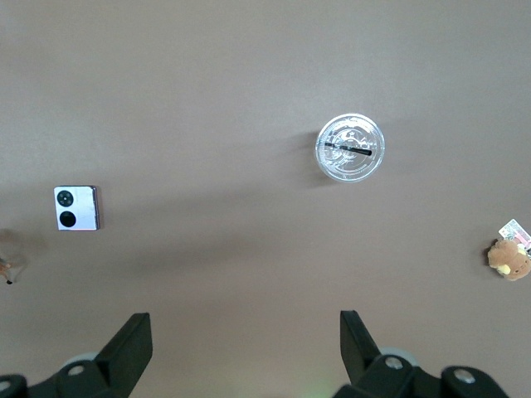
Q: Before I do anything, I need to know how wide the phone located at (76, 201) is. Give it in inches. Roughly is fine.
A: 3
